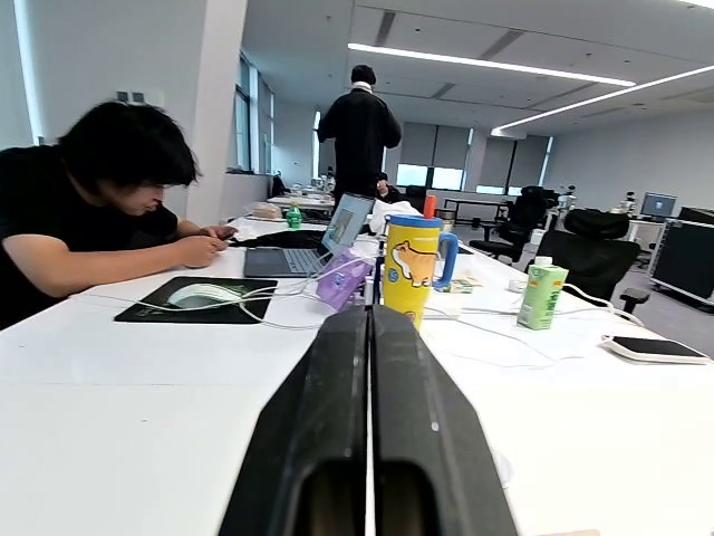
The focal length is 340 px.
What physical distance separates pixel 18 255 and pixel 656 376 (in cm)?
114.1

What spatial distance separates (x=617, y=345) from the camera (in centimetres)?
58.5

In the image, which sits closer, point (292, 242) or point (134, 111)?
point (134, 111)

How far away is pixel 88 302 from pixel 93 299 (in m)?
0.014

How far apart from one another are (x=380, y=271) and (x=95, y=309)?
504 mm

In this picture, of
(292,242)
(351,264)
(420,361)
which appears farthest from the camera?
(292,242)

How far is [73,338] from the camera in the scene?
1.611ft

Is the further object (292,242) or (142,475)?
(292,242)

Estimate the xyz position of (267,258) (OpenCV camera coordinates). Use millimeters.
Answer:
(-287, -99, 1001)

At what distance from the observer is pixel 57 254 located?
0.665m

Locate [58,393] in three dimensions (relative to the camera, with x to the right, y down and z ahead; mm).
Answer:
(-336, 112, 371)

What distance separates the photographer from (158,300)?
649 mm

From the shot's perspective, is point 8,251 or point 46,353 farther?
point 8,251

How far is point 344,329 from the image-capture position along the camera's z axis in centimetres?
7.9

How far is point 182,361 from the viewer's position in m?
0.458

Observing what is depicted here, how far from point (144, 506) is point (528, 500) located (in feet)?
1.012

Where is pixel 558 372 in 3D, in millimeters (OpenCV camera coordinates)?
(293, 121, 511)

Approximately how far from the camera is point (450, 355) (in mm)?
533

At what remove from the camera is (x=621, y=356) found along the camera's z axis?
57.7 centimetres

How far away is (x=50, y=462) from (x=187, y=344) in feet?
0.756

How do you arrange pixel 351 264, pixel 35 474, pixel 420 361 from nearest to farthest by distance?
pixel 420 361 → pixel 35 474 → pixel 351 264

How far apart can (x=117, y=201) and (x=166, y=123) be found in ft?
0.725

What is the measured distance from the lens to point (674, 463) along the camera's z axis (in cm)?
34.1
